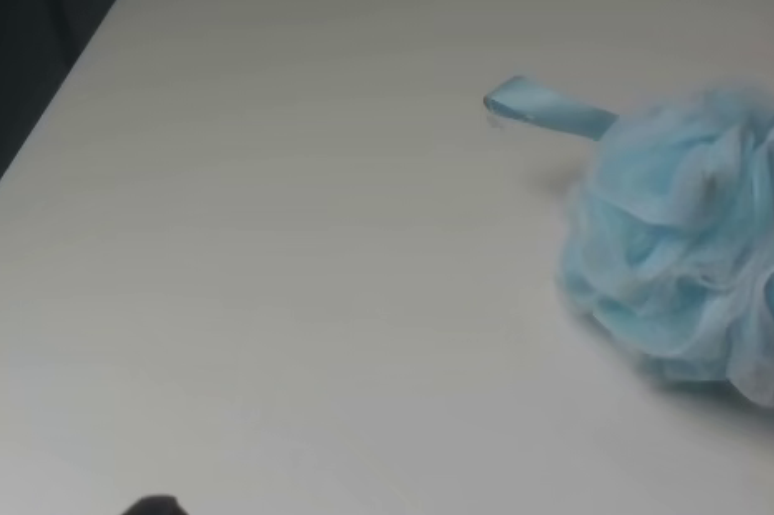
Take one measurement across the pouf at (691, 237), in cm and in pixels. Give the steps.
Real span: about 10.7 cm
Endpoints: (684, 382), (698, 95)
Span in the image = sqrt((698 - 684)^2 + (382 - 95)^2) = 287 px
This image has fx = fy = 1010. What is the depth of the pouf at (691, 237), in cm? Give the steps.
Distance = focal length * real span / span in the image = 1010 * 10.7 / 287 = 37.7 cm
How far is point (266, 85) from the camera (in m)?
0.530
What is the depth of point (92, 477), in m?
0.355
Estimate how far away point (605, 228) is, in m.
0.373
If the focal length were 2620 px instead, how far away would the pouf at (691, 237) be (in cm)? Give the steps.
Distance = focal length * real span / span in the image = 2620 * 10.7 / 287 = 97.7 cm
